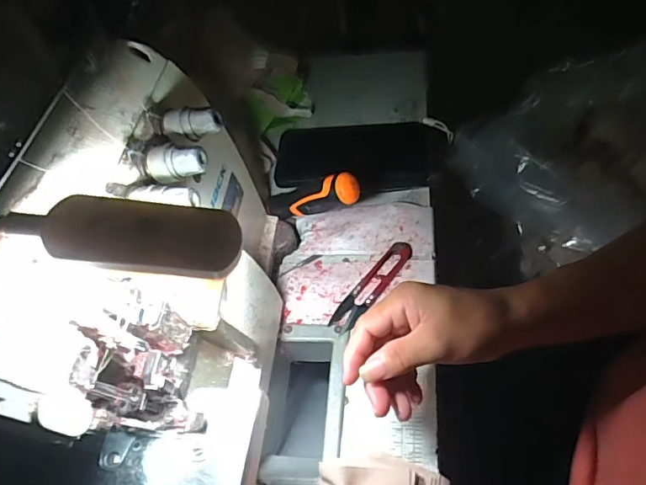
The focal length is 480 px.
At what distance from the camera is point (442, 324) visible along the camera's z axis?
292 millimetres

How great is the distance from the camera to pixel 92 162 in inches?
10.71

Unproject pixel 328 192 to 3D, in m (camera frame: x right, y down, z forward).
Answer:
(0.005, -0.044, 0.428)

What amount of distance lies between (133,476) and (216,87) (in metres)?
0.392

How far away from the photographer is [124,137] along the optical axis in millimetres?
292

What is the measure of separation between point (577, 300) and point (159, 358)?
0.265 m

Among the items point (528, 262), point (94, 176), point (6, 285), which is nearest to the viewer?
point (6, 285)

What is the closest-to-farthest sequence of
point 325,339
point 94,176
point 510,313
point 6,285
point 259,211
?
point 6,285
point 94,176
point 510,313
point 325,339
point 259,211

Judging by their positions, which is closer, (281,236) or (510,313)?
(510,313)

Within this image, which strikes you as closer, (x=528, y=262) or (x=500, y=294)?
(x=500, y=294)

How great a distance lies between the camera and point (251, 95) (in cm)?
54.3

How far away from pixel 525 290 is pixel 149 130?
26.1 cm

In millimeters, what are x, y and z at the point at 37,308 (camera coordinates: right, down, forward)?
(-128, 30, 229)

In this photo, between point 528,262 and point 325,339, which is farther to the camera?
point 528,262

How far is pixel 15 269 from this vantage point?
8.72 inches

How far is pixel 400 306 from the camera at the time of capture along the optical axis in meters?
0.306

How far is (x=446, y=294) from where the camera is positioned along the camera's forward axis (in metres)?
0.304

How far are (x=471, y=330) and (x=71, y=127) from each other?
0.253m

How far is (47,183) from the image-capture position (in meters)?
0.251

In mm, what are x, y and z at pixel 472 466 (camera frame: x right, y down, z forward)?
(155, 232, 487)

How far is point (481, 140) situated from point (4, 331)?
0.506 m

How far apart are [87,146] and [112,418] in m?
0.146

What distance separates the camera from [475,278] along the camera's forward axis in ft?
2.103
